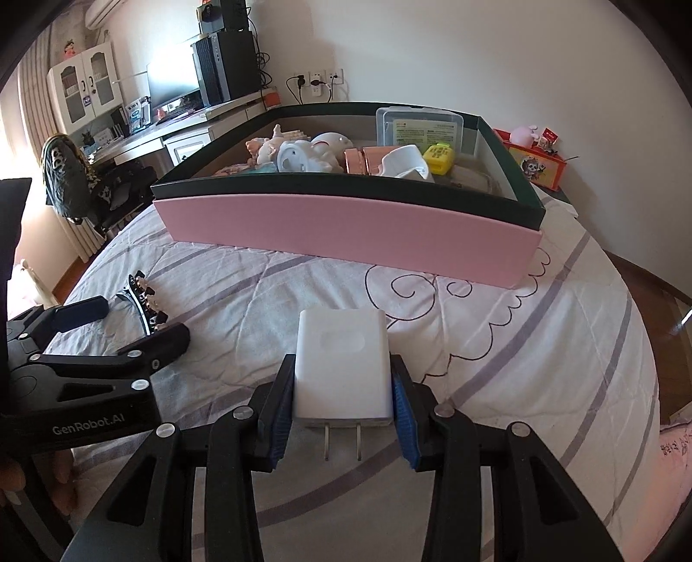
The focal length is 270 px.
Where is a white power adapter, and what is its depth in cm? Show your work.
Position in the image: (342, 387)
Edges: (294, 383), (391, 384)
Size in pixels = sqrt((391 - 294)**2 + (384 - 383)**2) = 97 px
Real size ~ 3.8 cm
Distance from the camera = focal length * real size / size in pixels = 270 * 3.8 / 97 = 10.6 cm
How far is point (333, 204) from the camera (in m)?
0.14
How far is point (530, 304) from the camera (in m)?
0.14
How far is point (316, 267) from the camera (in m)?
0.17
